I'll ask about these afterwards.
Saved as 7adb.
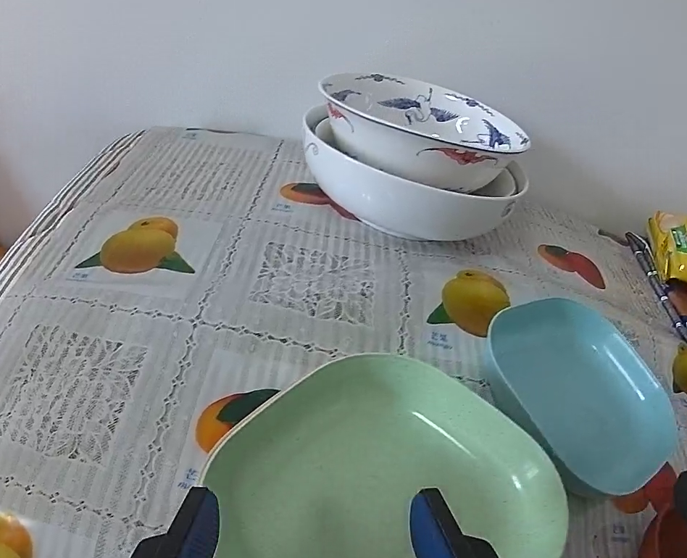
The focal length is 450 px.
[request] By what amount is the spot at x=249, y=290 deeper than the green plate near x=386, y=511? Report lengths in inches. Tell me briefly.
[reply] by 4.1 inches
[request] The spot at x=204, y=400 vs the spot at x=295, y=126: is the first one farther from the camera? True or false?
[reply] False
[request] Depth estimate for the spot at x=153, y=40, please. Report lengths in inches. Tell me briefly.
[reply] 16.1 inches.
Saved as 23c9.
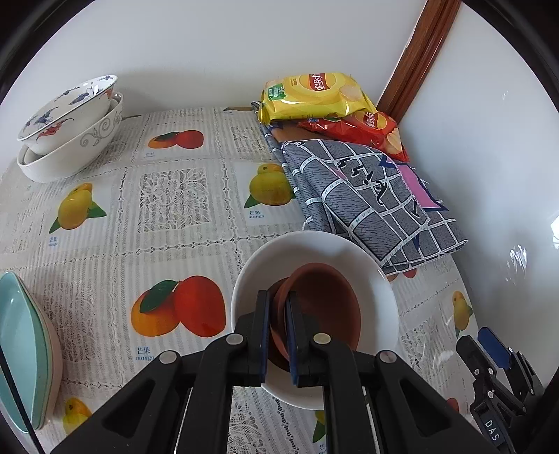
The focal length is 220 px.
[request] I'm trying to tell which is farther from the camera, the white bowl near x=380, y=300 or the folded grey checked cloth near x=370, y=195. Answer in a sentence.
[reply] The farther one is the folded grey checked cloth.
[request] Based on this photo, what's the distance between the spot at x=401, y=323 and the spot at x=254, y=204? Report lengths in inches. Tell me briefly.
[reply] Somewhere around 8.4 inches.
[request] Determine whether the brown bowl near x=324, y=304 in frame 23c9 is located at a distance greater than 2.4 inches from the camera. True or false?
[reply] True
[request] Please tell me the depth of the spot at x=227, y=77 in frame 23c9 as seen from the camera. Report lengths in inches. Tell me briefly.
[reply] 12.0 inches or so.
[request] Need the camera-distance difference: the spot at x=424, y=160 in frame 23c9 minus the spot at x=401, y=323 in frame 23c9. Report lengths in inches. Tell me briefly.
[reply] Close to 8.3 inches.
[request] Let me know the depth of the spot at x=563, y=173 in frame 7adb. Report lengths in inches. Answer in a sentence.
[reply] It's 19.3 inches away.
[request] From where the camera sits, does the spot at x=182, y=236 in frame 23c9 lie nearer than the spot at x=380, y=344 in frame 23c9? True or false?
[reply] False
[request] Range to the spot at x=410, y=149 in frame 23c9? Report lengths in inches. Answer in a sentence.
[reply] The spot at x=410, y=149 in frame 23c9 sits about 17.2 inches away.
